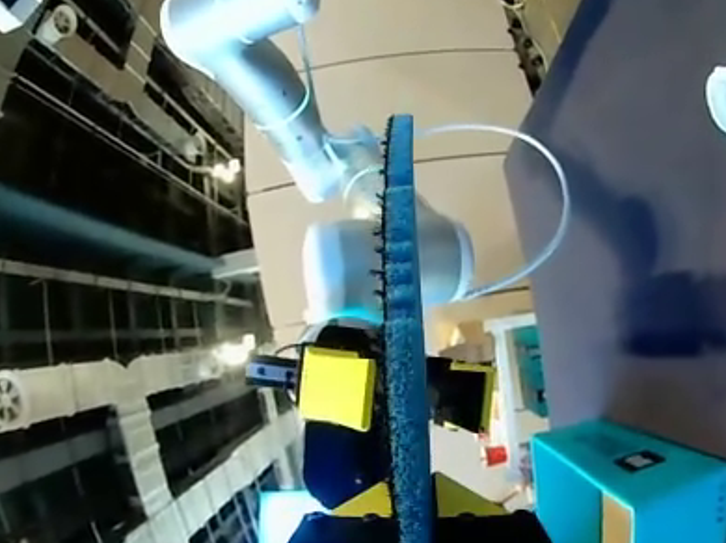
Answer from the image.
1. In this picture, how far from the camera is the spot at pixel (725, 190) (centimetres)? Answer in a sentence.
Along the camera's viewing axis, the spot at pixel (725, 190) is 25.0 cm out.
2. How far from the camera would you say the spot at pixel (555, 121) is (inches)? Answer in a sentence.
The camera is separated from the spot at pixel (555, 121) by 24.6 in.
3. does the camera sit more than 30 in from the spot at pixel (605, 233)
no
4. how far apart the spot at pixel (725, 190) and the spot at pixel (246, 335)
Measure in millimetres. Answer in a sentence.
Measured point to point, the spot at pixel (725, 190) and the spot at pixel (246, 335) are 7581 mm apart.
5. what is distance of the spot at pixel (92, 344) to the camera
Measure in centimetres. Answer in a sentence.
The spot at pixel (92, 344) sits 414.4 cm from the camera.
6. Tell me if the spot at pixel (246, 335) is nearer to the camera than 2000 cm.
yes
